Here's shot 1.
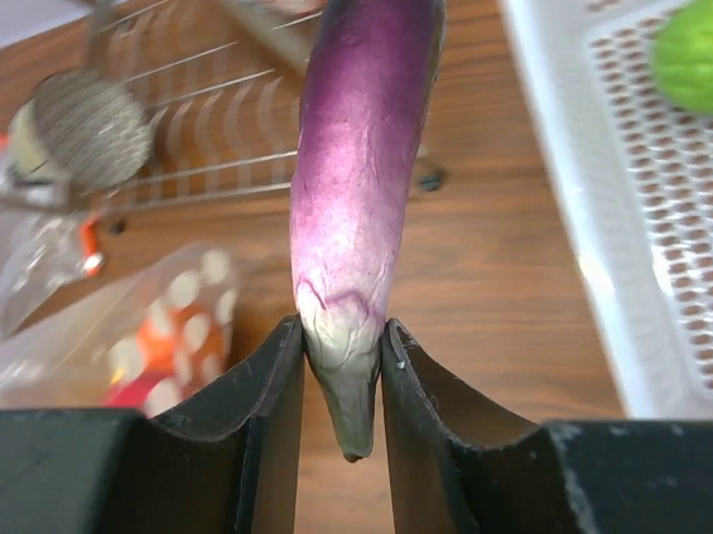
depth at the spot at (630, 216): 33.4 cm
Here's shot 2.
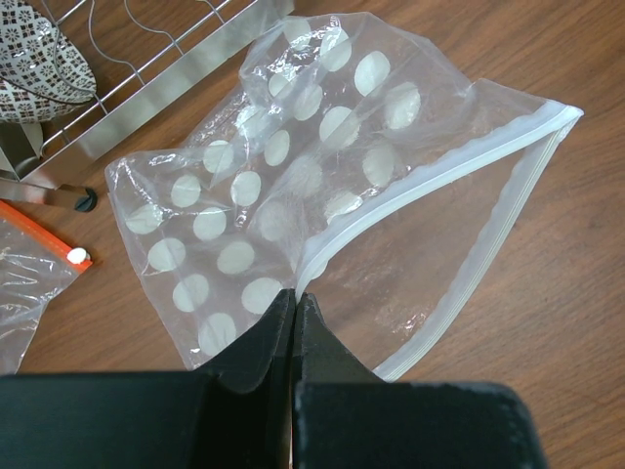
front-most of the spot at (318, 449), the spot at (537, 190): the spot at (318, 449)
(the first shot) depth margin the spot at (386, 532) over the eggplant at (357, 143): 27.7 cm
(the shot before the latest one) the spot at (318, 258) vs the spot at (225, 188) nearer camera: the spot at (318, 258)
